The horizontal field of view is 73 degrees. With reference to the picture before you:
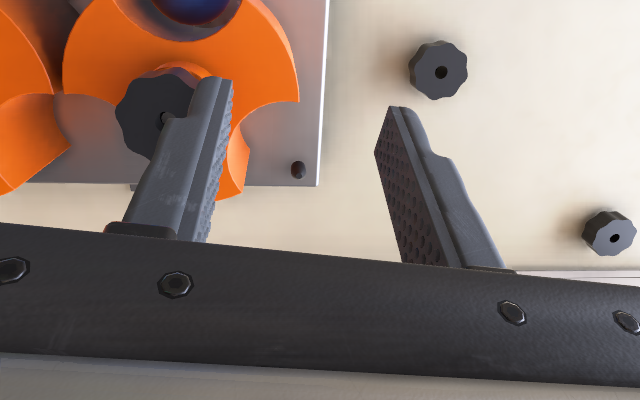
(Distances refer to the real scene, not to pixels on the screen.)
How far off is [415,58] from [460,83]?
3.5cm

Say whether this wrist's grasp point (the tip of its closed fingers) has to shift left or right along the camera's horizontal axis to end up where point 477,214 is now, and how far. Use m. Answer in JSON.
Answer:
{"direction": "right", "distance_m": 0.043}

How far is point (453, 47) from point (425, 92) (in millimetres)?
33

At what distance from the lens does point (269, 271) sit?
6.4 centimetres

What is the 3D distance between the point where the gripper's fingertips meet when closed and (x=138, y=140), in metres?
0.070

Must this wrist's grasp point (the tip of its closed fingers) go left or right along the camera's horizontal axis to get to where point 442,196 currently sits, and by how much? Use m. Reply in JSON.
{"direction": "right", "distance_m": 0.035}

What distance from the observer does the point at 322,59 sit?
0.261 metres

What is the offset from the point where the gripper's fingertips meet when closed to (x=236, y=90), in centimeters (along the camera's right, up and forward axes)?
(-3.4, 2.2, 5.0)

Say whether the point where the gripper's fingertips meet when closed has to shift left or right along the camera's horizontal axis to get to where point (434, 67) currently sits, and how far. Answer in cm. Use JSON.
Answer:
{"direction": "right", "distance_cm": 8.0}

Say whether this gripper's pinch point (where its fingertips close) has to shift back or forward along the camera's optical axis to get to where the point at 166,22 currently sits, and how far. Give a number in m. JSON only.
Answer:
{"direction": "forward", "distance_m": 0.072}

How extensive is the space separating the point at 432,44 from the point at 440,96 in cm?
3.5

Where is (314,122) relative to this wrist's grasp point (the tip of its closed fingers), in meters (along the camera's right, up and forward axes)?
(0.001, 0.021, 0.127)

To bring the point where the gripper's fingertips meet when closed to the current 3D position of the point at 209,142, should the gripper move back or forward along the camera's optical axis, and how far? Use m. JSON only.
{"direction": "back", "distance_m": 0.040}

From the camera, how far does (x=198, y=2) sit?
19.6 cm

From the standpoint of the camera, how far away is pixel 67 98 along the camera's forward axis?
25.8cm

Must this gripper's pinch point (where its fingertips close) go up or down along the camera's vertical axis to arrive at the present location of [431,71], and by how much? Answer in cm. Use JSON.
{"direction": "up", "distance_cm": 5.7}

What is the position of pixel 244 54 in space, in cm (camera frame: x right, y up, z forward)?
(-3.4, 6.5, 19.3)

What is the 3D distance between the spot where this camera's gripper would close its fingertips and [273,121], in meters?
0.129

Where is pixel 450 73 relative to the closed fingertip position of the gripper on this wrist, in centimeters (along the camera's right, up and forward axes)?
(9.2, 5.7, 14.1)

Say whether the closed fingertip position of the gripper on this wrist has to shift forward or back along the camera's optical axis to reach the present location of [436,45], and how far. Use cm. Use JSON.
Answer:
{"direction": "forward", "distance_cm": 13.4}
